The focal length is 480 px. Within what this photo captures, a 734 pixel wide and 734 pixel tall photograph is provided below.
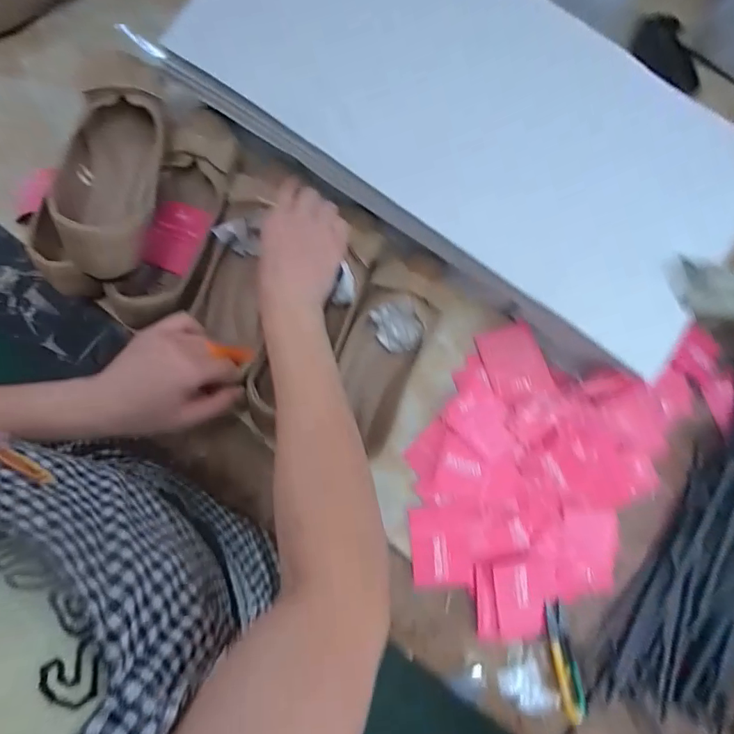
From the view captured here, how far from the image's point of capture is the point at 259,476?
470 millimetres

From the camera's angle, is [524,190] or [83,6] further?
[524,190]

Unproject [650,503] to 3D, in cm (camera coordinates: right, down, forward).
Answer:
(28.1, 13.3, 50.7)

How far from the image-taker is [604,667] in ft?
1.623

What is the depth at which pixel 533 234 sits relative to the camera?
2.415 ft

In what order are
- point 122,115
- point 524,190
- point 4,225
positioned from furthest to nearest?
point 524,190
point 4,225
point 122,115

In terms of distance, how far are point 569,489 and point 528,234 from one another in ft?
1.338

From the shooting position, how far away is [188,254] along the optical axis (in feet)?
1.605

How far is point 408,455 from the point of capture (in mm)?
490

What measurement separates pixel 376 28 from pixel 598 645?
2.421ft

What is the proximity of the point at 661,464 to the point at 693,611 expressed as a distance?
142 millimetres

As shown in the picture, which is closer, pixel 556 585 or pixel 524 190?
pixel 556 585

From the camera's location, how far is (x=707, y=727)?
0.514m

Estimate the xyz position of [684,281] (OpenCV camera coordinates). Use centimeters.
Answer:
(28.7, -8.0, 44.7)

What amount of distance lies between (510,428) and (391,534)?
0.521 feet

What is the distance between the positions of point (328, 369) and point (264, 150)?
241mm

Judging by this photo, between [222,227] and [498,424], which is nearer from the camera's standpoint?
[222,227]

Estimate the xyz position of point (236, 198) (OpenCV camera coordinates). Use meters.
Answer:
(-0.129, -0.168, 0.452)

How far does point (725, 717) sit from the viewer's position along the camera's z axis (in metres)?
0.502

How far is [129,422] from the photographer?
1.253 feet

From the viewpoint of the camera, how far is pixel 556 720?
48.9cm

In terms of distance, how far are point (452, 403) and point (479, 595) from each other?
0.181 metres

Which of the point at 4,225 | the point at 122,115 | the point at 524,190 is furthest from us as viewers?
the point at 524,190
